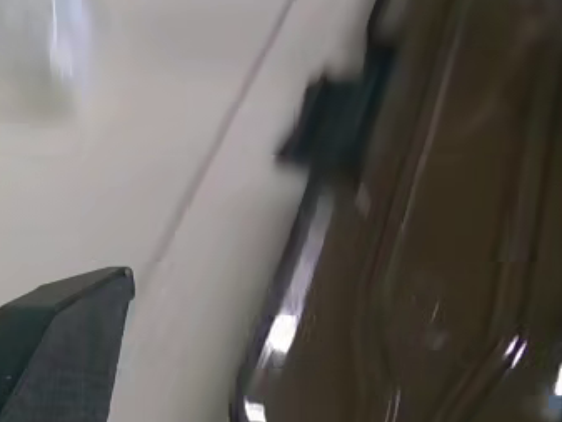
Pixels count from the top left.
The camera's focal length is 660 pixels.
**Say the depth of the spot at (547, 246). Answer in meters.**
0.168 meters

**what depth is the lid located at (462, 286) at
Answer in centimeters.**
16.6 centimeters

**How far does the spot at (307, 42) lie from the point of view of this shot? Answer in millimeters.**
226 millimeters

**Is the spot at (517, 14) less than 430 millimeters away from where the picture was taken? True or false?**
True

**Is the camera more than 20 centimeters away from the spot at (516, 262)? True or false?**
False

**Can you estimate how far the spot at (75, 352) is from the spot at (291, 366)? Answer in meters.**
0.091 meters

